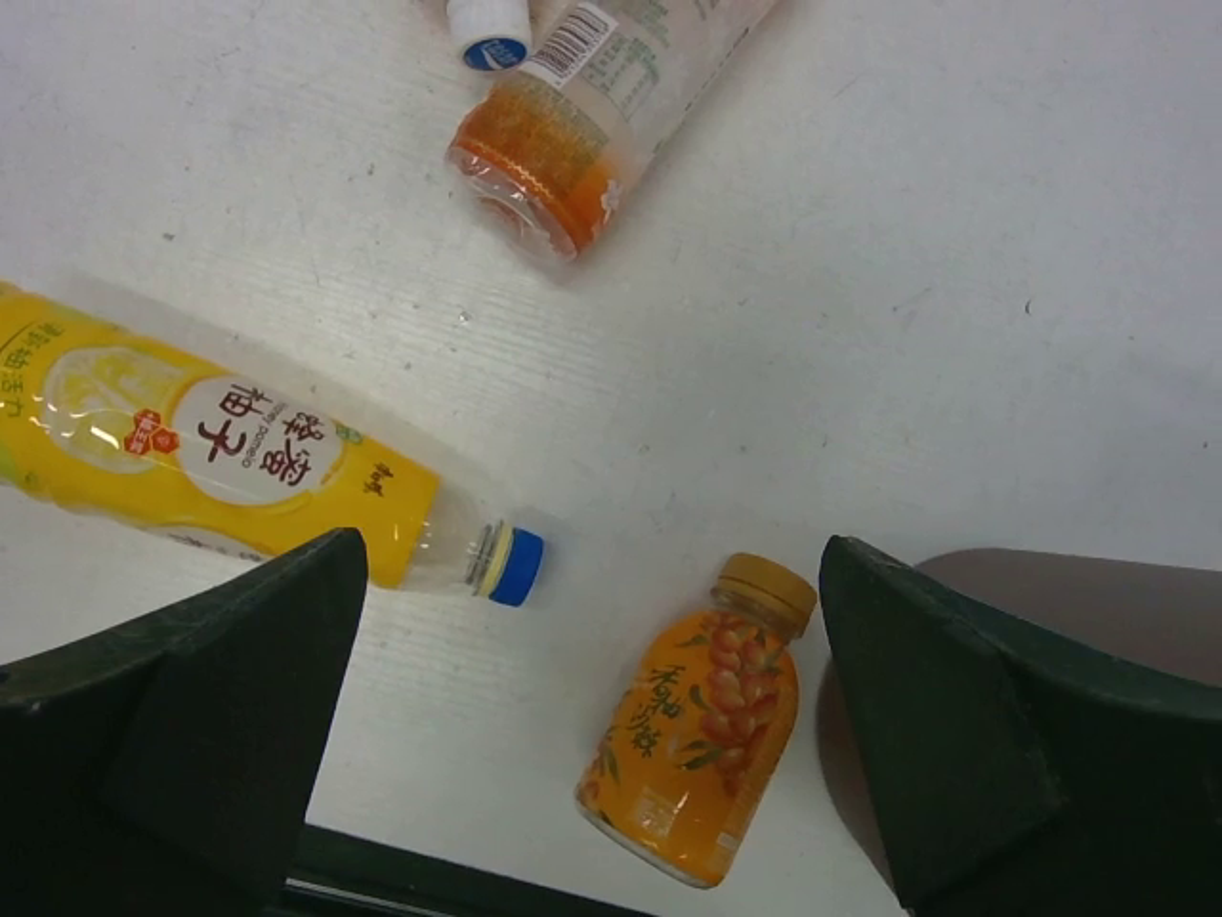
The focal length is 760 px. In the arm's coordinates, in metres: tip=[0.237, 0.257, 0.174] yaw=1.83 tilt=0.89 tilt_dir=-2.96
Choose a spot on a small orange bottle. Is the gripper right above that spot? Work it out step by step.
Small orange bottle: at (703, 717)
Going straight down, the gripper lands at: (558, 506)
Error right in the image: about 0.049 m
Error up in the image: about -0.072 m
Image right, in the arm's axes = (cos(yaw), sin(yaw)) = (cos(1.83), sin(1.83)) = (-0.256, 0.967)
Image up, in the arm's axes = (-sin(yaw), cos(yaw)) = (-0.967, -0.256)
Move = error right * image right + error up * image up = 0.049 * (-0.256, 0.967) + (-0.072) * (-0.967, -0.256) = (0.057, 0.066) m
New position = tip + move = (0.237, 0.257) + (0.057, 0.066) = (0.294, 0.323) m
Length of the move = sqrt(0.057^2 + 0.066^2) = 0.087 m
Lined up (within 0.02 m)? 0.087 >= 0.02, so no
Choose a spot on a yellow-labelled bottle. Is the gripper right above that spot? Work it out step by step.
Yellow-labelled bottle: at (210, 449)
Going straight down, the gripper lands at: (558, 506)
Error right in the image: about -0.120 m
Error up in the image: about 0.021 m
Image right, in the arm's axes = (cos(yaw), sin(yaw)) = (cos(1.83), sin(1.83)) = (-0.256, 0.967)
Image up, in the arm's axes = (-sin(yaw), cos(yaw)) = (-0.967, -0.256)
Move = error right * image right + error up * image up = -0.120 * (-0.256, 0.967) + 0.021 * (-0.967, -0.256) = (0.010, -0.121) m
New position = tip + move = (0.237, 0.257) + (0.010, -0.121) = (0.247, 0.136) m
Length of the move = sqrt(0.010^2 + (-0.121)^2) = 0.121 m
Lined up (within 0.02 m)? 0.121 >= 0.02, so no
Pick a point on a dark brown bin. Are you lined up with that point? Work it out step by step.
Dark brown bin: at (1070, 593)
Going straight down, the gripper lands at: (558, 506)
Error right in the image: about 0.168 m
Error up in the image: about -0.025 m
Image right, in the arm's axes = (cos(yaw), sin(yaw)) = (cos(1.83), sin(1.83)) = (-0.256, 0.967)
Image up, in the arm's axes = (-sin(yaw), cos(yaw)) = (-0.967, -0.256)
Move = error right * image right + error up * image up = 0.168 * (-0.256, 0.967) + (-0.025) * (-0.967, -0.256) = (-0.019, 0.169) m
New position = tip + move = (0.237, 0.257) + (-0.019, 0.169) = (0.218, 0.426) m
Length of the move = sqrt((-0.019)^2 + 0.169^2) = 0.170 m
Lined up (within 0.02 m)? 0.170 >= 0.02, so no
